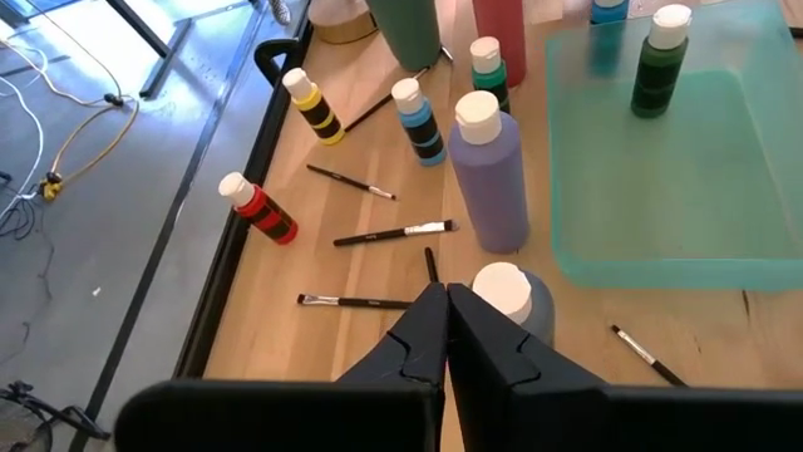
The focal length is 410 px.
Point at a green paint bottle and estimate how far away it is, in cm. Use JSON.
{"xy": [665, 45], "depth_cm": 33.1}
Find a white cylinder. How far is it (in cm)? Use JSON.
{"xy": [478, 117], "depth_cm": 24.9}
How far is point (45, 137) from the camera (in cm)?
267.2
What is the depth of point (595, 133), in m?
0.408
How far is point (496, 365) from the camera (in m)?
0.063
